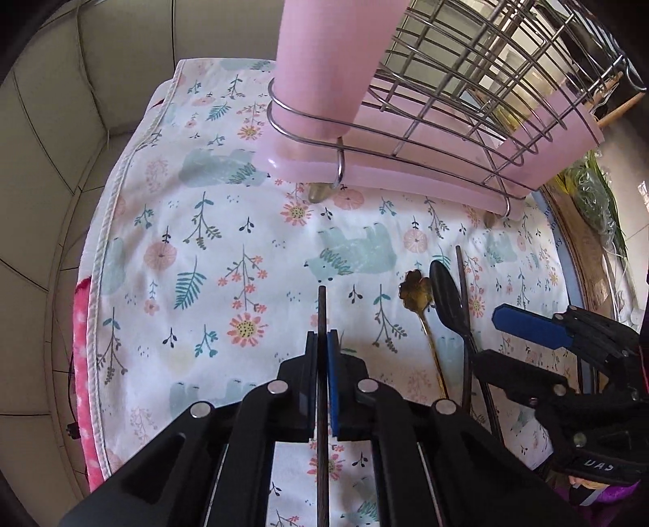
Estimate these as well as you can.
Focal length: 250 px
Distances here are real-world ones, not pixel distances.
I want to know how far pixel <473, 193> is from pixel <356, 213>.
I'd say 10.5 centimetres.
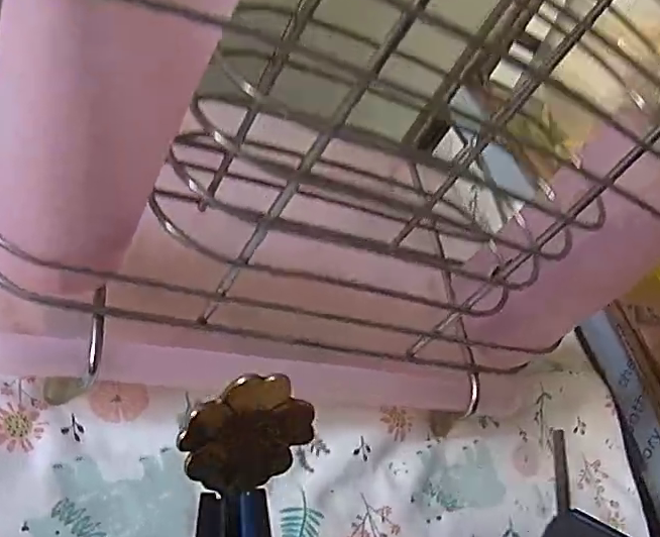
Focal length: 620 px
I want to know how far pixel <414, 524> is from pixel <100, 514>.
I'd say 13.6 centimetres.
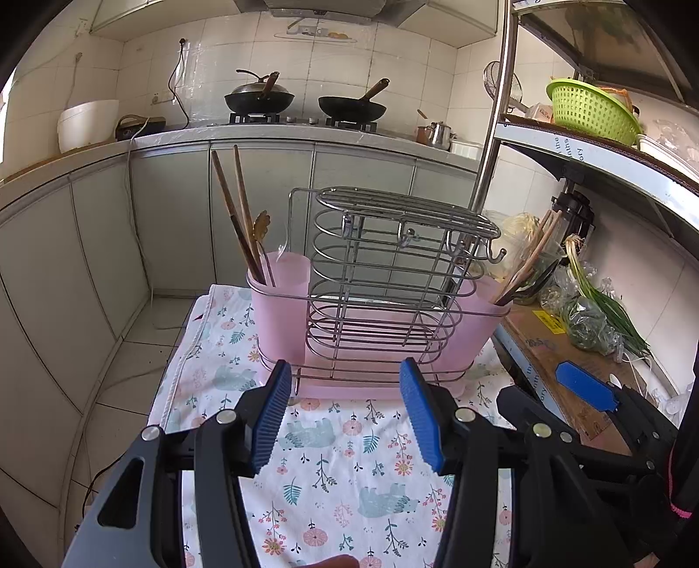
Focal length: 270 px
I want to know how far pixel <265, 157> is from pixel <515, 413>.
I'd say 99.4 centimetres.
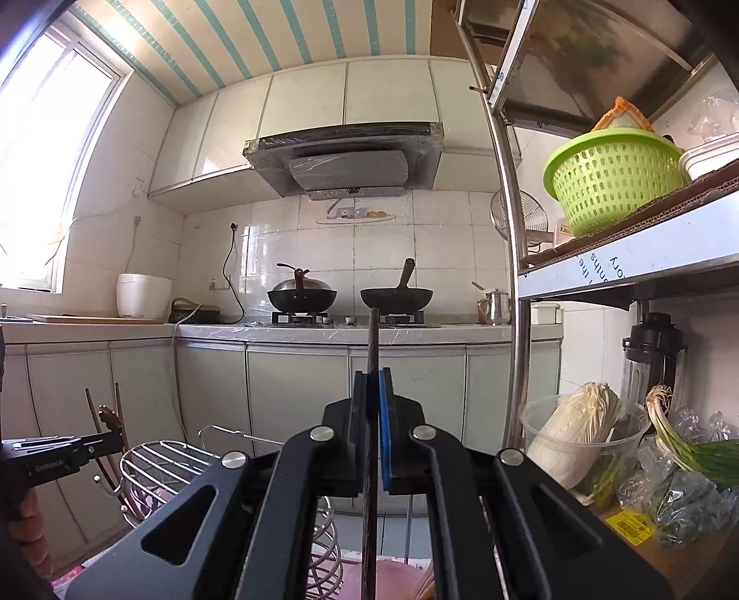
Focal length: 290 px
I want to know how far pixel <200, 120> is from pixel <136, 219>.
I'd say 71.3 centimetres.
